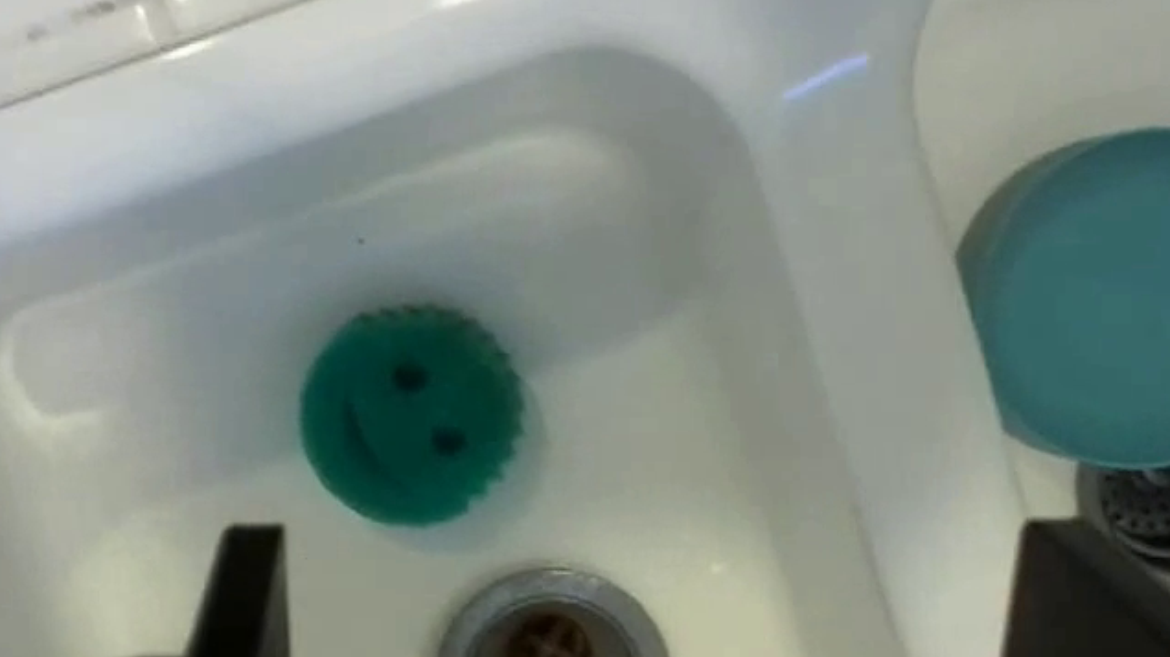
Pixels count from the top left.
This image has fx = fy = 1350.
The estimated width of the green scrubber near column 416, row 400 is 99 mm.
The picture puts the green scrubber near column 416, row 400 at a depth of 595 mm.
